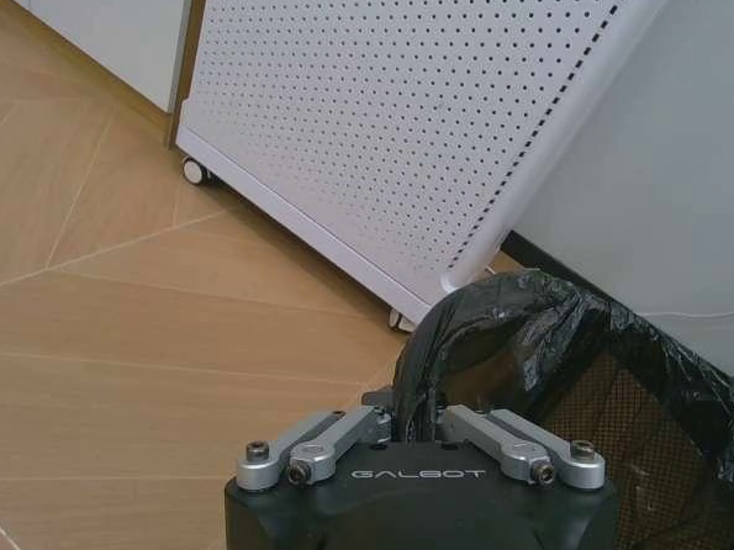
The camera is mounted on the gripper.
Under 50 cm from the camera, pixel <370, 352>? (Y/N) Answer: N
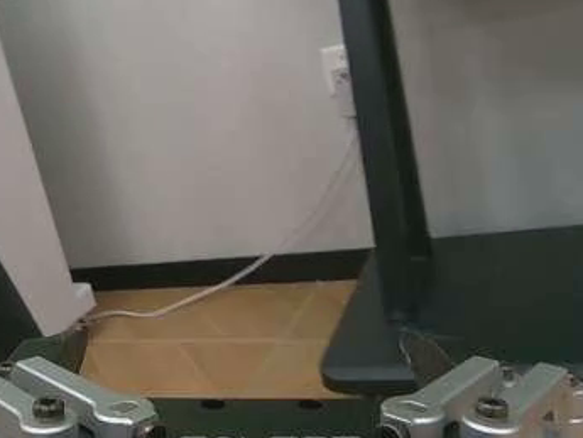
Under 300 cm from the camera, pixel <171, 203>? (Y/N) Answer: Y
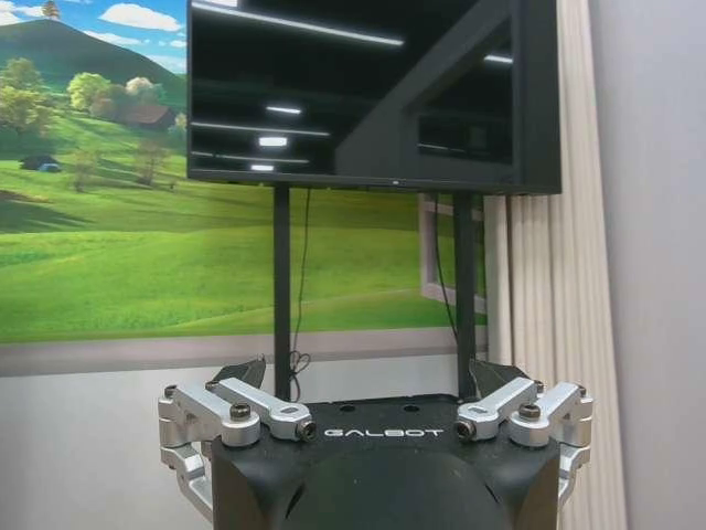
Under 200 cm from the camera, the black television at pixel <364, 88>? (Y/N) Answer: Y
